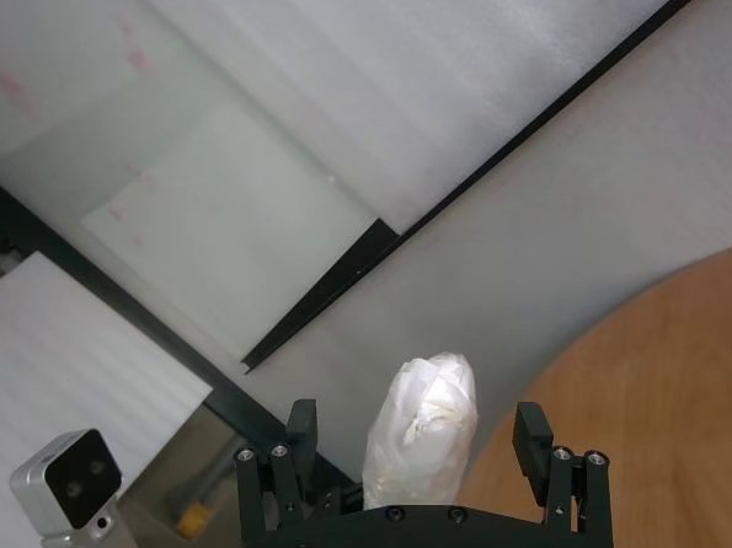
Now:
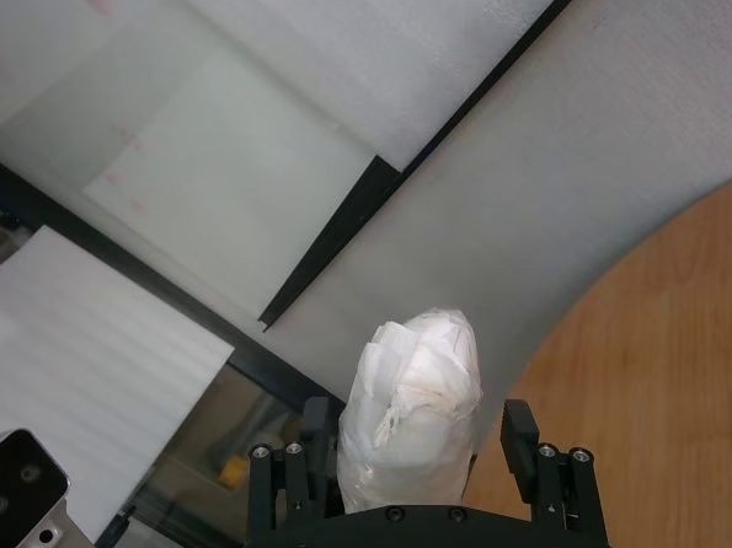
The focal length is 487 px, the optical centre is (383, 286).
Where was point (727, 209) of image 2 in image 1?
[680, 292]
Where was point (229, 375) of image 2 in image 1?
[203, 415]
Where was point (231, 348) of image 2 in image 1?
[210, 388]
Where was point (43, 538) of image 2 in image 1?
[100, 524]
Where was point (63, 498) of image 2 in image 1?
[116, 492]
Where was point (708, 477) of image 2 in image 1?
[653, 518]
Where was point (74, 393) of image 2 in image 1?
[44, 423]
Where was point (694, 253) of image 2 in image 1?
[652, 328]
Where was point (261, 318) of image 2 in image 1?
[244, 361]
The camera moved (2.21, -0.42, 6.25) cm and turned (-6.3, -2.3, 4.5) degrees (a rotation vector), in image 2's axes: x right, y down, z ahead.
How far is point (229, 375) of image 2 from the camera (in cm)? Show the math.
Match in image 1: (203, 415)
Lens distortion: small
Corrected for the turn = (203, 415) rotated by (6.3, 2.3, -4.5) degrees = (237, 370)
Shift in x = 237 - 229 = 8 px, too small to triangulate
Depth by eye ≈ 269.8 cm
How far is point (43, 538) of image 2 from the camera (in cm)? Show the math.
Match in image 1: (100, 524)
Lens distortion: small
Corrected for the turn = (100, 524) rotated by (6.3, 2.3, -4.5) degrees = (154, 476)
Shift in x = 154 - 43 = 111 px
Pixels from centre = 154 - 383 = -229 px
Depth = (focal length * move right - pixels from centre * move ahead) / shift = (487 * 2.21 - (-229) * 6.25) / 111 = (1076.27 - (-1431.25)) / 111 = 2507.52 / 111 = 22.6 cm
